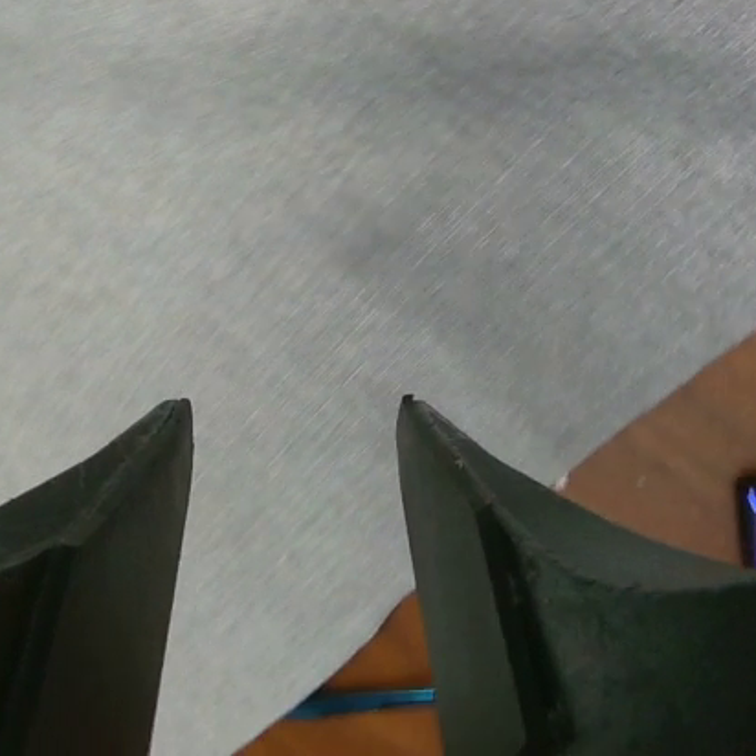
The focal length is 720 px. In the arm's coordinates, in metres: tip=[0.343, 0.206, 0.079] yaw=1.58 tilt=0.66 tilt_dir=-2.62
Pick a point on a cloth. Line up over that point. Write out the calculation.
Cloth: pixel (290, 151)
Spot straight below the gripper: (376, 321)
Error right in the image: about -0.026 m
Error up in the image: about 0.047 m
Image right, in the arm's axes = (cos(yaw), sin(yaw)) = (cos(1.58), sin(1.58)) = (-0.009, 1.000)
Image up, in the arm's axes = (-sin(yaw), cos(yaw)) = (-1.000, -0.009)
Move = error right * image right + error up * image up = -0.026 * (-0.009, 1.000) + 0.047 * (-1.000, -0.009) = (-0.047, -0.026) m
New position = tip + move = (0.343, 0.206) + (-0.047, -0.026) = (0.296, 0.180) m
Length of the move = sqrt((-0.047)^2 + (-0.026)^2) = 0.054 m
Already lined up (within 0.02 m)? 0.054 >= 0.02, so no
